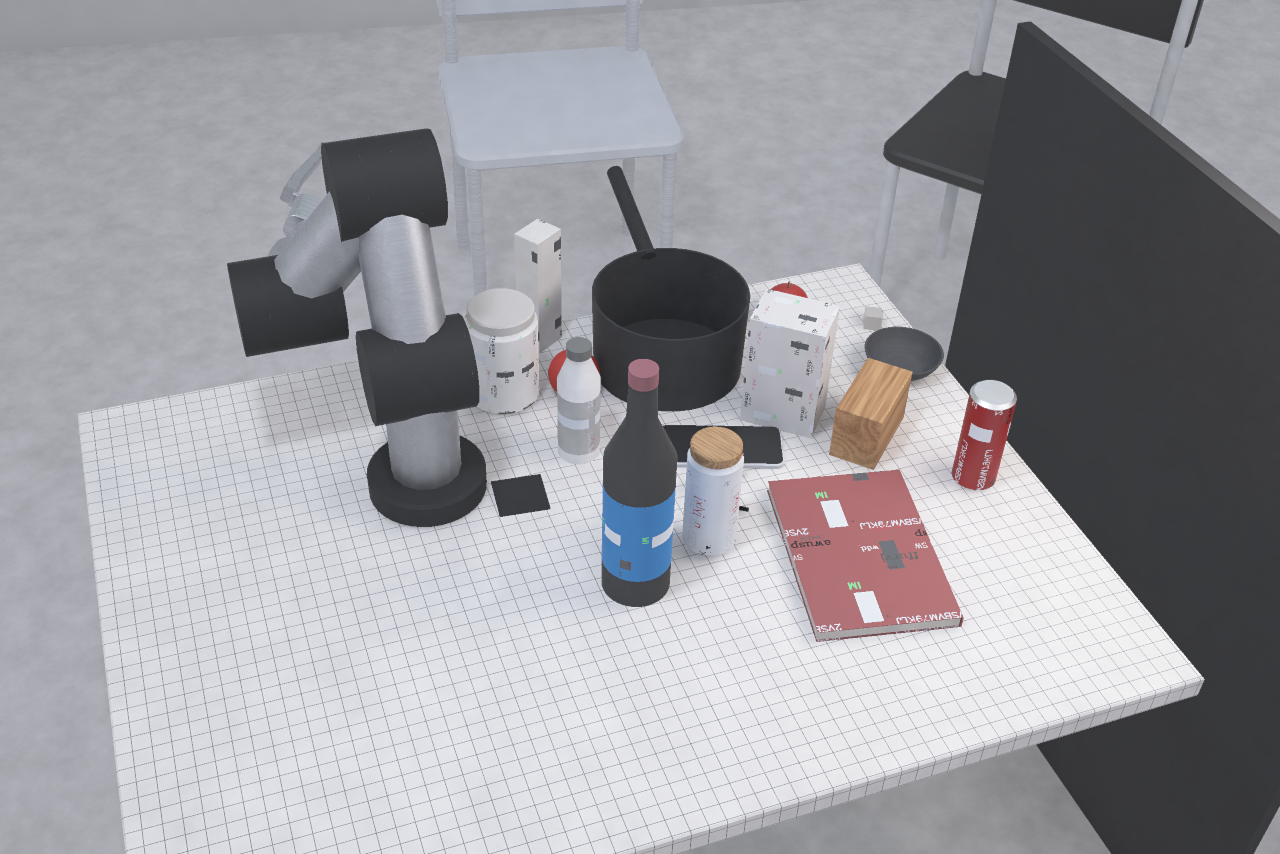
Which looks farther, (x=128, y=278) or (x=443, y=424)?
(x=128, y=278)

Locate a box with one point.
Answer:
(541, 276)

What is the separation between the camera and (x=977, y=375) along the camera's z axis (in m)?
2.21

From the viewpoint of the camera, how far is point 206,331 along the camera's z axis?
301.9 cm

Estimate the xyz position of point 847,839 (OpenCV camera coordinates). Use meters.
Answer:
(0.307, 0.610, 2.134)

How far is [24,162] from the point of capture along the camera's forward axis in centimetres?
350.7

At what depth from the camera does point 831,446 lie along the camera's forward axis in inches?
69.02

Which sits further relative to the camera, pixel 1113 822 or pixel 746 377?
pixel 1113 822

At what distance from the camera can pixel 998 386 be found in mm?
1660

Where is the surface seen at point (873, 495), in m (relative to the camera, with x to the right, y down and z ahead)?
(0.273, 0.080, 1.689)

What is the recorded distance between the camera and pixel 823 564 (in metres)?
1.60

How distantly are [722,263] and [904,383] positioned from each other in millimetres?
292

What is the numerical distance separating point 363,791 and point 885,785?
0.51 m

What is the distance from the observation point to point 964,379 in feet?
7.39

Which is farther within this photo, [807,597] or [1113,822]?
[1113,822]

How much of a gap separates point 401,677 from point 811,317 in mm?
634

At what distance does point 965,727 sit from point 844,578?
0.21 m

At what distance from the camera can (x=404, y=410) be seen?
5.079 feet
